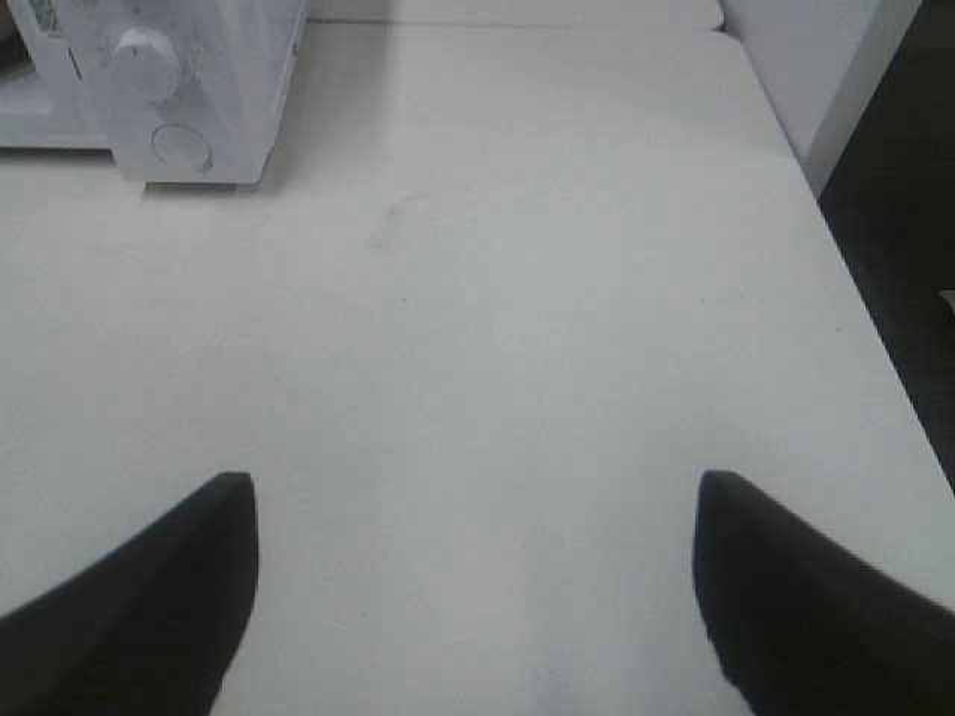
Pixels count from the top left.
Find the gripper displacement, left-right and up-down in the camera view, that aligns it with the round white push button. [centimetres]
left: 18.5, up: 1.0
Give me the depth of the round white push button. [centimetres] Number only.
48.6
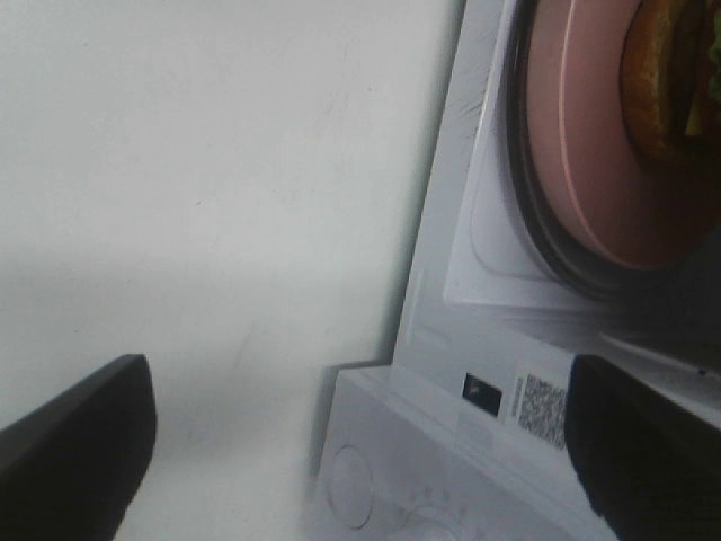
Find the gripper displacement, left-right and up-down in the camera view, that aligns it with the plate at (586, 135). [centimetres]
right: 11.6, up: 2.4
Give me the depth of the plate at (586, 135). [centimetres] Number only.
28.3
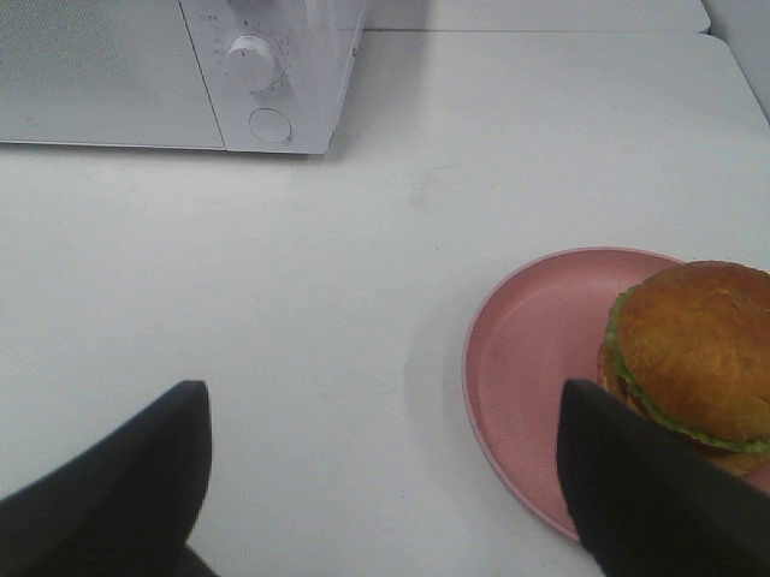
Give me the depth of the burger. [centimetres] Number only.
29.6
